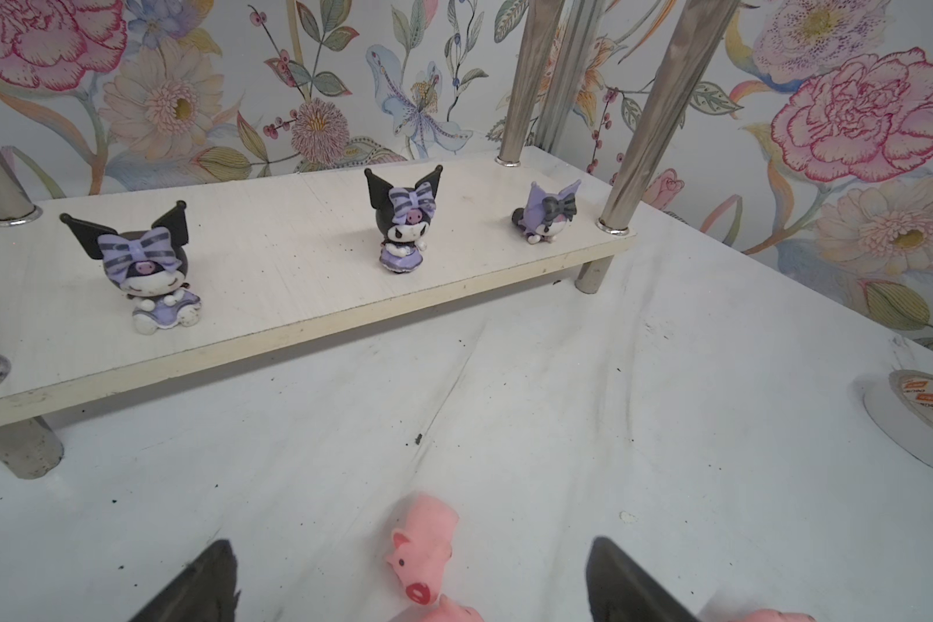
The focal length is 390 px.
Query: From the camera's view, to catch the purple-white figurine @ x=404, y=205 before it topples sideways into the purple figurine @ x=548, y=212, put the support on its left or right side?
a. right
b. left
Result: a.
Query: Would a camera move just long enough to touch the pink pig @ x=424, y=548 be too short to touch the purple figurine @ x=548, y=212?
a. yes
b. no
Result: a.
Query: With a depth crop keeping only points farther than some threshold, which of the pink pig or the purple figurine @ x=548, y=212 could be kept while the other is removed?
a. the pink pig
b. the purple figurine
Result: b.
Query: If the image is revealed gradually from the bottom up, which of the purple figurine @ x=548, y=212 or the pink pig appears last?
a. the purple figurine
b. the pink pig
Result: a.
